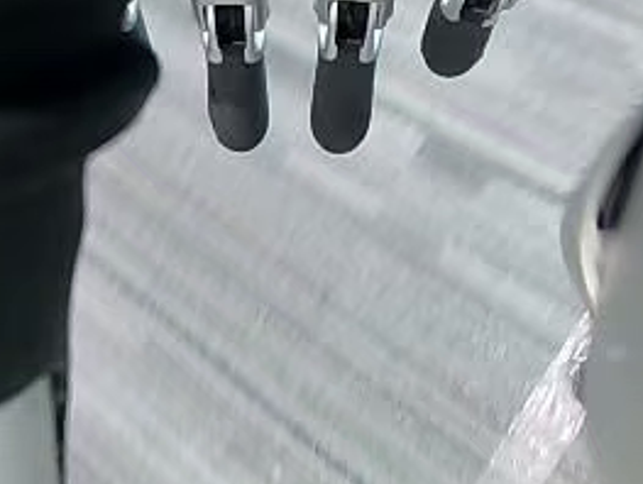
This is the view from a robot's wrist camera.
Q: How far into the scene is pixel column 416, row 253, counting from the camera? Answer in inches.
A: 24.0 inches
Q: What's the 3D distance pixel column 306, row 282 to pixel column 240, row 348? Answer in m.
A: 0.085 meters
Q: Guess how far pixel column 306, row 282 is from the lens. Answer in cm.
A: 64.6 centimeters
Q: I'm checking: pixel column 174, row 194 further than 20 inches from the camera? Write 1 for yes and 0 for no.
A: 1
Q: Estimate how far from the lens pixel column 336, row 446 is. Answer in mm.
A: 612 millimeters
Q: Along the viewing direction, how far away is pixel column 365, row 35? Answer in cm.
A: 14.6 centimeters
